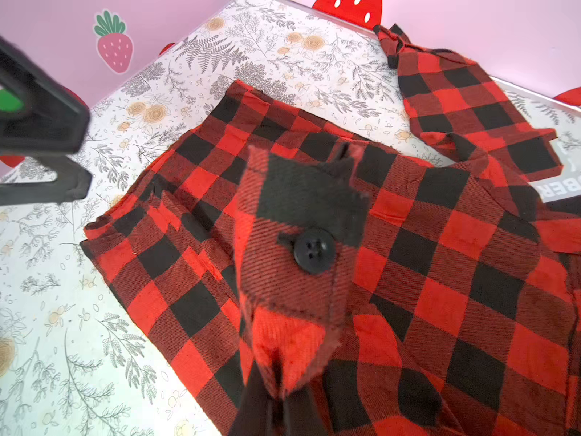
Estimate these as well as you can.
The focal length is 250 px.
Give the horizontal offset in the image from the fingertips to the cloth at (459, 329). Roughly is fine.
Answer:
Right 181 mm.
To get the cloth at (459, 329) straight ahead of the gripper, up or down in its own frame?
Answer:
Down.
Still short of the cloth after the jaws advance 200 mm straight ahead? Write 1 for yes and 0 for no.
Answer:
0
